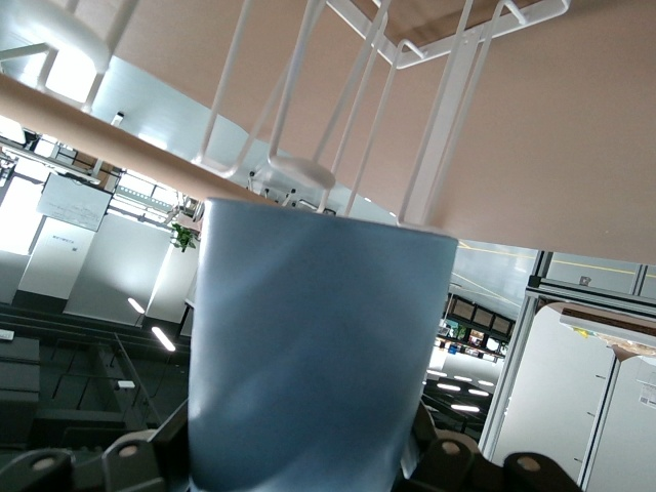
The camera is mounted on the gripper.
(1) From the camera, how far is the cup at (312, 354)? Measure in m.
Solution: 0.094 metres
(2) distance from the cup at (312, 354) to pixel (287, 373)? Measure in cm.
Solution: 0.8 centimetres
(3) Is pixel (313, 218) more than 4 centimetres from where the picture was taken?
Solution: yes
